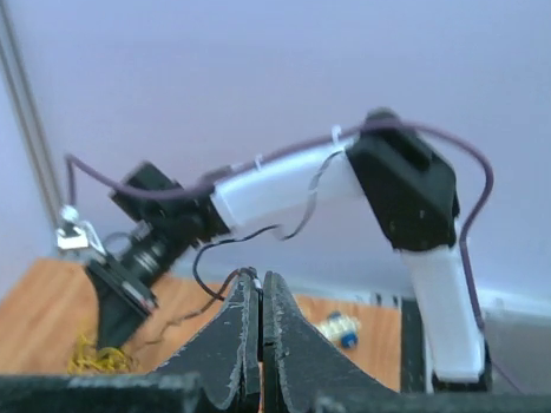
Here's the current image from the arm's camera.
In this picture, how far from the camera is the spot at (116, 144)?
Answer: around 36.1 in
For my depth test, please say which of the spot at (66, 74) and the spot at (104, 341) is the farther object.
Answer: the spot at (66, 74)
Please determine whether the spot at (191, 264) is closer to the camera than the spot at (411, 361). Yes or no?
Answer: no
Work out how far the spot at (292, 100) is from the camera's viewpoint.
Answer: around 31.6 in
